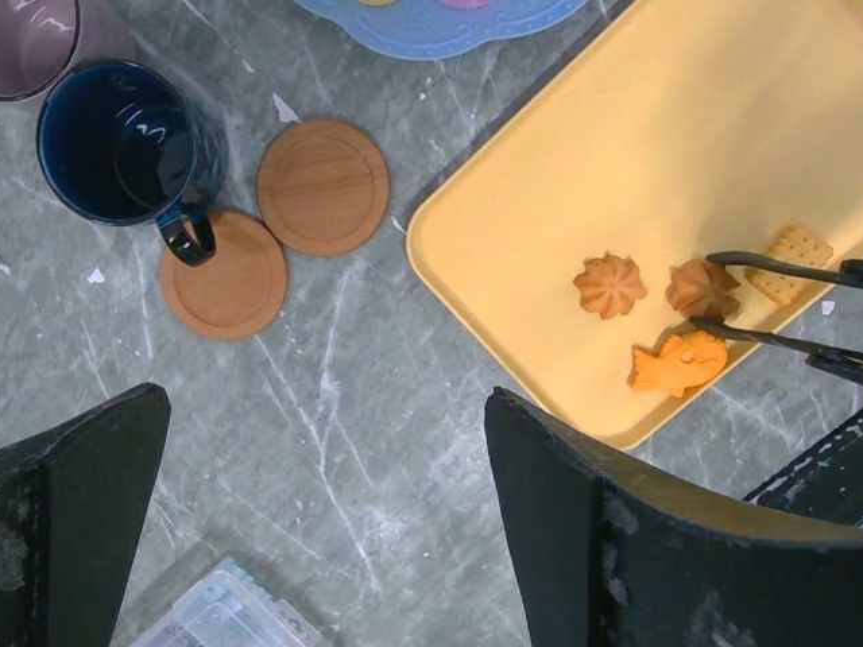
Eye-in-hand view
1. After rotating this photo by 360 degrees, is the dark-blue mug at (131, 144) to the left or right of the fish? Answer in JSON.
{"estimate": "left"}
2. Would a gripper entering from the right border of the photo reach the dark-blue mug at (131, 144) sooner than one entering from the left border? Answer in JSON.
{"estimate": "no"}
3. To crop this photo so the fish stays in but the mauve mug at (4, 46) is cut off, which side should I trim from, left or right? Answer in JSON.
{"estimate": "left"}
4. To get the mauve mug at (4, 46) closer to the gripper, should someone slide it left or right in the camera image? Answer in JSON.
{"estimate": "right"}
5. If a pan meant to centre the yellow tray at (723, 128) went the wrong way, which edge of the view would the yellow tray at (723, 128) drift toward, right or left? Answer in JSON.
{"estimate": "right"}
